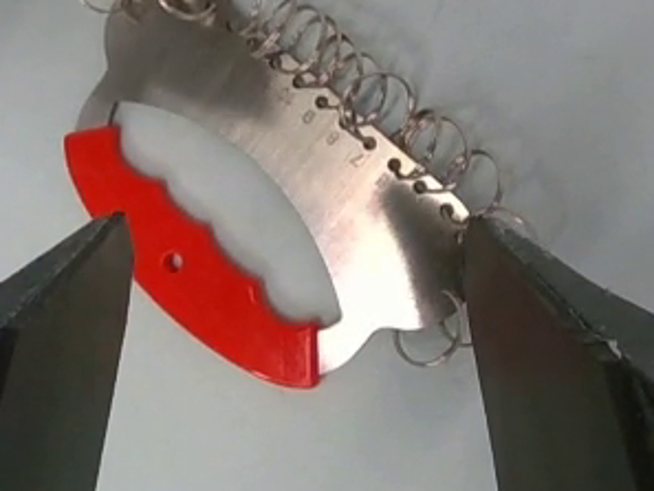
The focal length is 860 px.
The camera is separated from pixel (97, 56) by 28.9 centimeters.
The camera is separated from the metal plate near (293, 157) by 26.8 centimeters.
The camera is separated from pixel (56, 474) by 10.8 centimeters.
